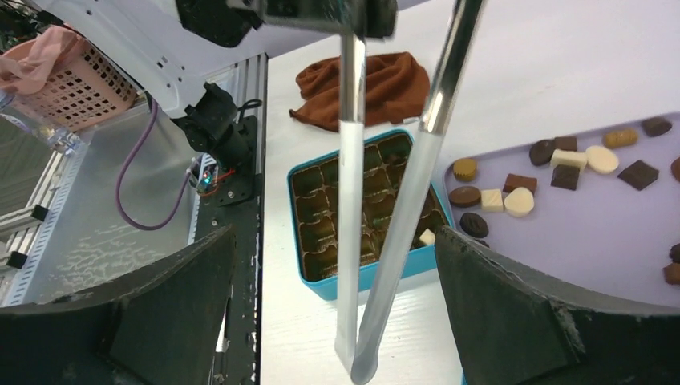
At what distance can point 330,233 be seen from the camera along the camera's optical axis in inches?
17.84

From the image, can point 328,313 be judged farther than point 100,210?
No

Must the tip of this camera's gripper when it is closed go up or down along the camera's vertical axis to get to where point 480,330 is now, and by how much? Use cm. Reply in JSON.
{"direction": "down", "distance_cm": 2.4}

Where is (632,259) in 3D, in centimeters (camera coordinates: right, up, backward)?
(30.0, -6.7, -35.1)

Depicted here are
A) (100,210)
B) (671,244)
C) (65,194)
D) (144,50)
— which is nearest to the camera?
(671,244)

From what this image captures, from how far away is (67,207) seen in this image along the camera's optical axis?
0.72 metres

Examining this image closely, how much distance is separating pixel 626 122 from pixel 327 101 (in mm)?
415

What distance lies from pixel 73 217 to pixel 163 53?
0.45m

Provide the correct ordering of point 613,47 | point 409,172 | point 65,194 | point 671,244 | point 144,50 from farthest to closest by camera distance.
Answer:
point 65,194 > point 613,47 > point 144,50 > point 671,244 > point 409,172

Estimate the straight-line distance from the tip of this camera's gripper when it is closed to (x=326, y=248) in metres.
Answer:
0.29

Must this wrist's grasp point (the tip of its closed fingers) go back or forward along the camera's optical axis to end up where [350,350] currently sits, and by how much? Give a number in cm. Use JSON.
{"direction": "forward", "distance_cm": 3.4}

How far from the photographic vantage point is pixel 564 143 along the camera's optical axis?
16.67 inches

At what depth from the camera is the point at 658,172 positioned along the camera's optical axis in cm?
37.5

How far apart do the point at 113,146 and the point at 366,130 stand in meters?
0.60

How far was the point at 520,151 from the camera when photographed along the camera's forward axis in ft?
1.49

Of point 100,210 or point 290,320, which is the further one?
point 100,210

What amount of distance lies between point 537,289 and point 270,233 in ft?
1.53

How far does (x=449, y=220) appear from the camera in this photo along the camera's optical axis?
1.243 ft

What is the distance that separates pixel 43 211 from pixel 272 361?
642 mm

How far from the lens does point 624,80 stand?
18.31 inches

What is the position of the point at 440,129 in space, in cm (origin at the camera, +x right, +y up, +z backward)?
(4.9, 3.1, -16.7)

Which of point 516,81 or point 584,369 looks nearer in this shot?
point 584,369

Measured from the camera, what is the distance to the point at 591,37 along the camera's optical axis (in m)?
0.52

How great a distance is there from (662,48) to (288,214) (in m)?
0.57

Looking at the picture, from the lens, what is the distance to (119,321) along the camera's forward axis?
69 millimetres

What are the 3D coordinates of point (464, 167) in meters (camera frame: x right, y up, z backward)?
(0.164, 0.034, -0.448)

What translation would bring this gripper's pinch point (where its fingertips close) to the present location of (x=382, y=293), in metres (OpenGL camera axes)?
(0.024, -0.035, -0.030)
